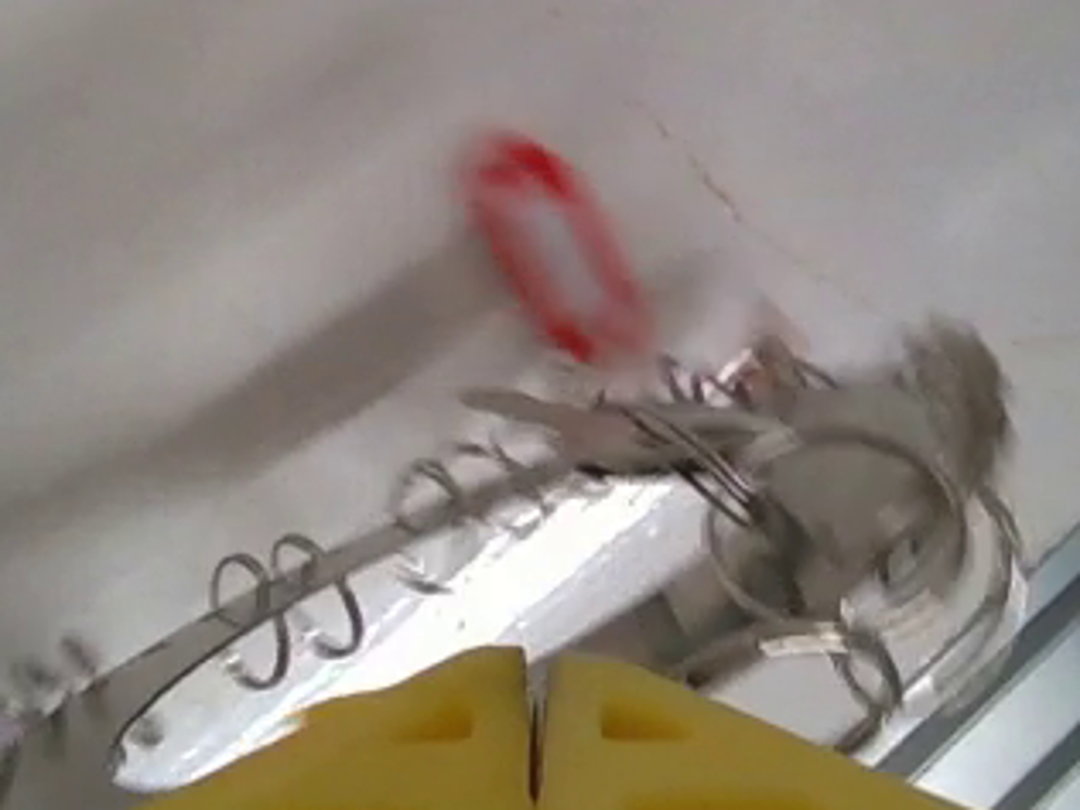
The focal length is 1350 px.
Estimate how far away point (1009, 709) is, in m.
0.316
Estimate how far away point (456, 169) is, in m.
0.273
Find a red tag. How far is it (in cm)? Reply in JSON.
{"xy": [538, 217], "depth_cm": 27.8}
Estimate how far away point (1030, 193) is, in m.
0.320
